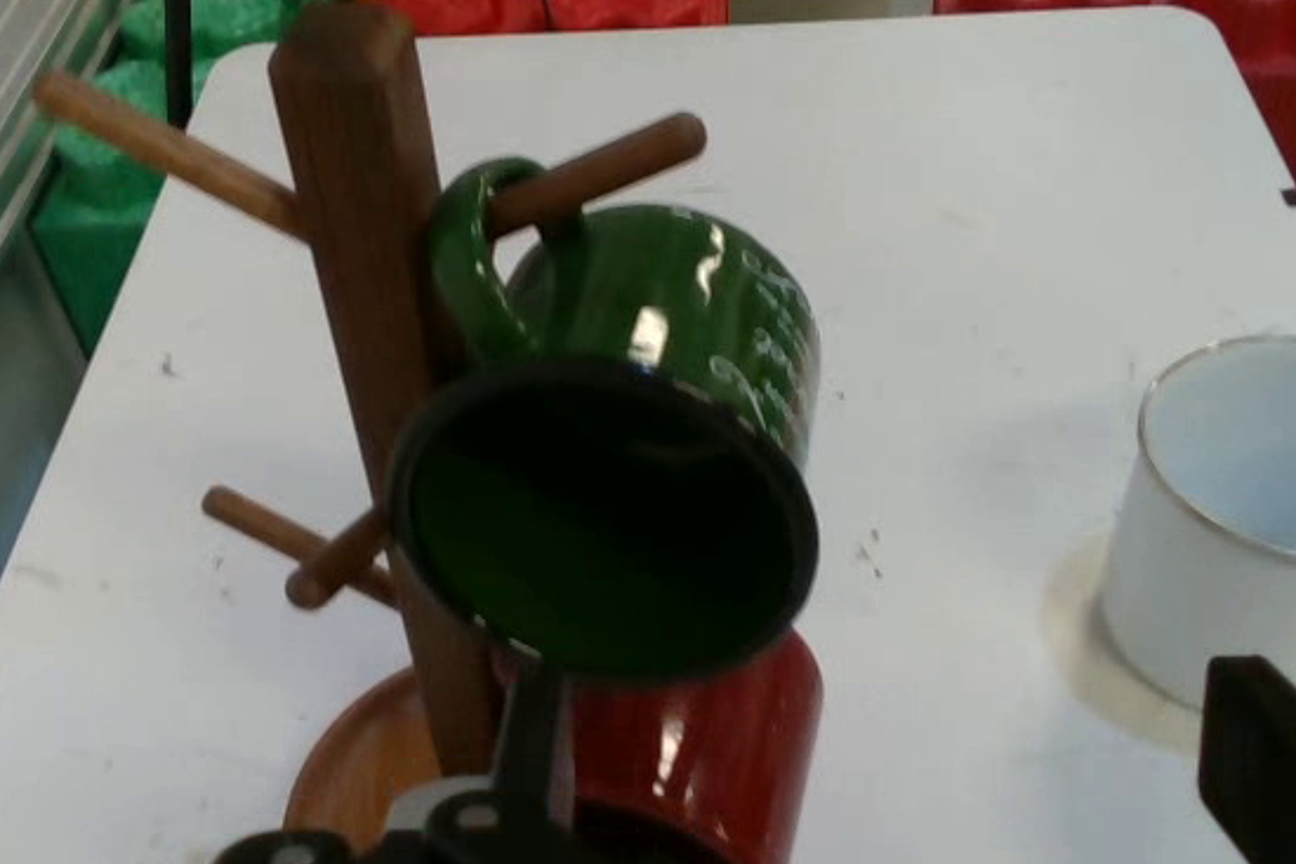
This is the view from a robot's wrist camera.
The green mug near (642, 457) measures 2.9 inches across.
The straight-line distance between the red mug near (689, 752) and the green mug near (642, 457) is 3.1 inches.
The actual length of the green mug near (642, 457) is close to 4.1 inches.
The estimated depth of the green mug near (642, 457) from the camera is 14.2 inches.
